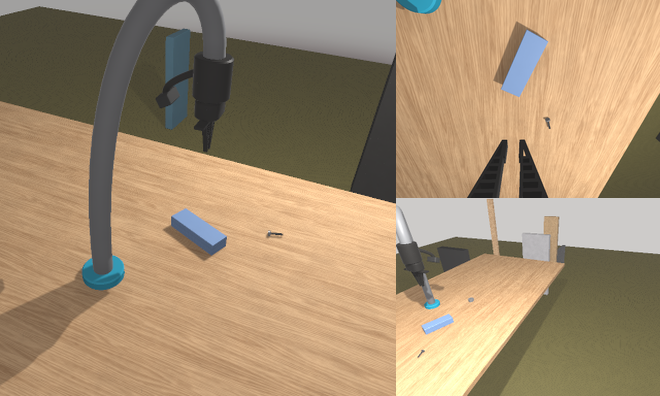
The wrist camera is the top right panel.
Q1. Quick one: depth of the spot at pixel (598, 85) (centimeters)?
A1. 35.8cm

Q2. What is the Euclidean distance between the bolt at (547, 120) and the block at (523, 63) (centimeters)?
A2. 18.7cm

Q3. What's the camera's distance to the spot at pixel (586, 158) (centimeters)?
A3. 49.8cm

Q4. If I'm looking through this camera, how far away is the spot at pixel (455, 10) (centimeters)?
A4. 27.5cm

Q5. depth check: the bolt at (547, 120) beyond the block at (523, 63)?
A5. yes

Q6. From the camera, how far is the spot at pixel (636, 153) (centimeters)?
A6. 155.7cm

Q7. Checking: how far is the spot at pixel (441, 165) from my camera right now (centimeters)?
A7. 50.5cm

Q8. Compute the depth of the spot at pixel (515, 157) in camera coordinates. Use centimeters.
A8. 49.0cm

